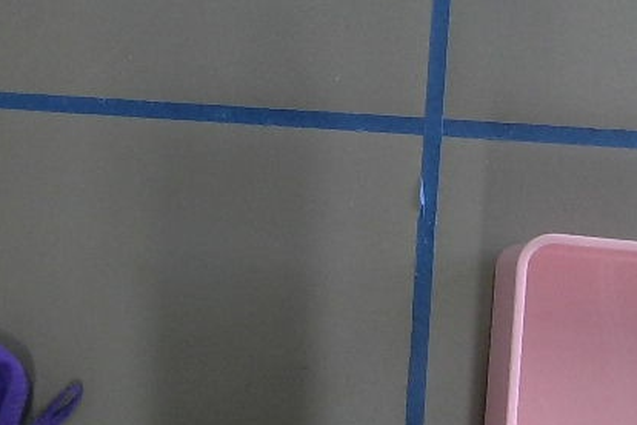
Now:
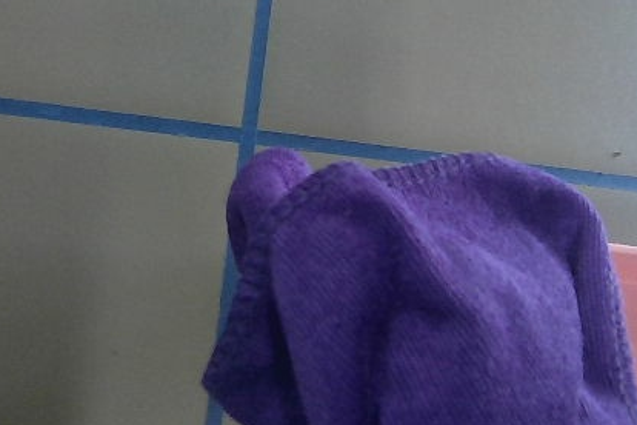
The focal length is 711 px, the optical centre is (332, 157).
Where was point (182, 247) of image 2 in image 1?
[367, 253]
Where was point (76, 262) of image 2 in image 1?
[260, 272]
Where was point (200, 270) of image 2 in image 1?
[389, 277]
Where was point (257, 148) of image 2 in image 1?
[444, 139]
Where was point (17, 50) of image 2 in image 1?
[184, 50]
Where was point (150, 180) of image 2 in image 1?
[329, 182]
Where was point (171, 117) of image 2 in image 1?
[347, 111]
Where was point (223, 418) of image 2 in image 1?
out of view
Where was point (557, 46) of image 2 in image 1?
out of view
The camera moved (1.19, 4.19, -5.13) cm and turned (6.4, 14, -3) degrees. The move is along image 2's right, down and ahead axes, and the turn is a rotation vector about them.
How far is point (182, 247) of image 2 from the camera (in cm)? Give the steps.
In image 1: (367, 253)
Lens distortion: small
With the camera's turn undone = (367, 253) rotated by (-6.4, -14, 3) degrees = (183, 336)
Shift in y = 336 - 247 = 89 px
Pixels from centre = 336 - 157 = 179 px
Depth = (focal length * move down - pixels from centre * move ahead) / shift = (711 * 4.19 - 179 * (-5.13)) / 89 = (2979.09 - (-918.27)) / 89 = 3897.36 / 89 = 43.8 cm
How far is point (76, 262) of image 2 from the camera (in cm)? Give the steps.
In image 1: (260, 272)
Lens distortion: small
With the camera's turn undone = (260, 272) rotated by (-6.4, -14, 3) degrees = (63, 356)
Shift in y = 356 - 262 = 94 px
Pixels from centre = 356 - 157 = 199 px
Depth = (focal length * move down - pixels from centre * move ahead) / shift = (711 * 4.19 - 199 * (-5.13)) / 94 = (2979.09 - (-1020.87)) / 94 = 3999.96 / 94 = 42.6 cm
